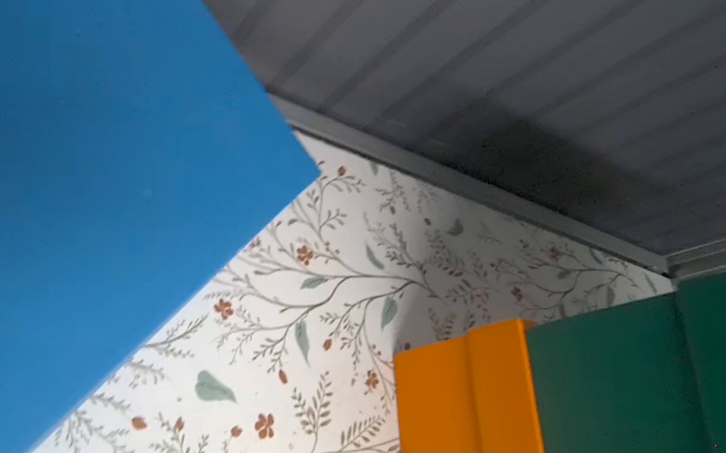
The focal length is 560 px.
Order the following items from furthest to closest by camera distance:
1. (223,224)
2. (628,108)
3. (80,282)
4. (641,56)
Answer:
(628,108) > (641,56) > (223,224) > (80,282)

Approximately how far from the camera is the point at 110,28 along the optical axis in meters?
0.259

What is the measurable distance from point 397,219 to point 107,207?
1.118 ft

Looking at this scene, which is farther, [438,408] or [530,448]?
[438,408]

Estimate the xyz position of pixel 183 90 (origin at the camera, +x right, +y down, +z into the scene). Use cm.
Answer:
(-9.2, -6.5, 27.8)

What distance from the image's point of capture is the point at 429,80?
534 mm

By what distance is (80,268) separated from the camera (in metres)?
0.214

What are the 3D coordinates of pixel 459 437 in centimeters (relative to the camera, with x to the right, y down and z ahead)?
(6.1, 13.8, 42.0)

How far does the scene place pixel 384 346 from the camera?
1.579 ft

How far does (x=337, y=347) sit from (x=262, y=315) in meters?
0.071

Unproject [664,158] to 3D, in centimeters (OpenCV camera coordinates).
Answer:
(28.7, -6.1, 67.6)

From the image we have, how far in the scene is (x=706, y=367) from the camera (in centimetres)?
32.4

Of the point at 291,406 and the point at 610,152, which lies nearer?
the point at 291,406

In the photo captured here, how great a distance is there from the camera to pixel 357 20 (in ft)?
1.511

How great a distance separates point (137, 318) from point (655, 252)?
806 millimetres

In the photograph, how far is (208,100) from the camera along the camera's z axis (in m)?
0.287

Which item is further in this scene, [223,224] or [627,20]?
[627,20]

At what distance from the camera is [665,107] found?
598 mm

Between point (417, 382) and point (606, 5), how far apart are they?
293 millimetres

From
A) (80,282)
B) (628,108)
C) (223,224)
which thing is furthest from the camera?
(628,108)

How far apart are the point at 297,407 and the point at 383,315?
0.390 feet

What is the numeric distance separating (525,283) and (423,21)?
29.0 cm

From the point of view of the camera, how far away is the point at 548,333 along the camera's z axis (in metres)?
0.391
